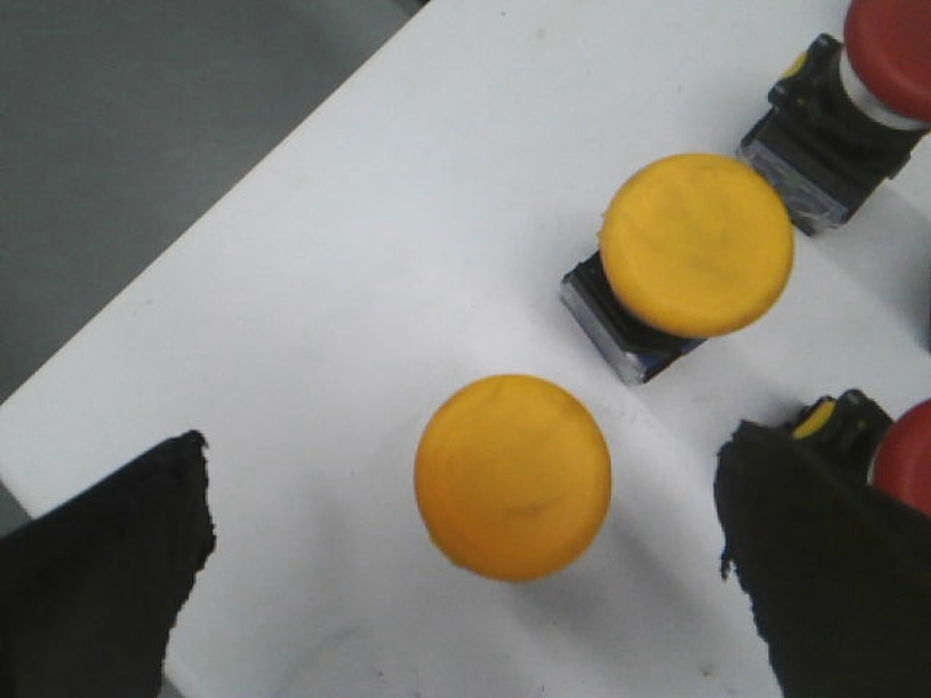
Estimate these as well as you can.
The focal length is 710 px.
Operator: If the yellow button seen at x=512, y=480 is nudged a bit to the left in the camera view, does the horizontal gap between it and the red button seen at x=888, y=32 shrink?
Robot: no
Operator: Along the camera's left-right direction, which way would the red button seen at x=888, y=32 have to move to get closer to the yellow button seen at x=512, y=480: left or right?
Robot: left
